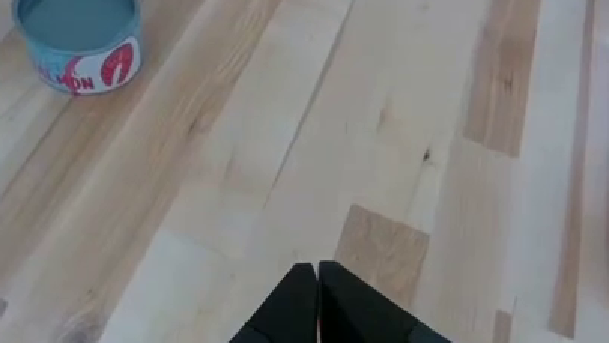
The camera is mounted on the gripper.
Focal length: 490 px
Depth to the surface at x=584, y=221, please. Approximately 11.9 in.
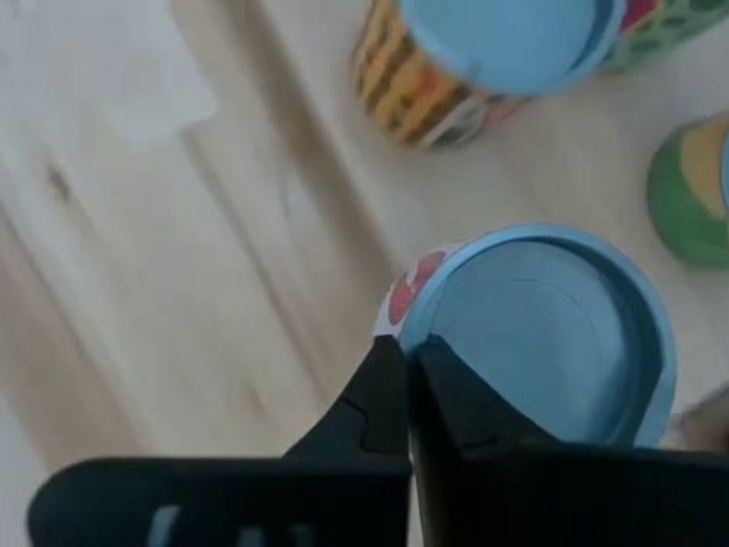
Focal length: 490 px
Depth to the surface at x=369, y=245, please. Approximately 9.2 in.
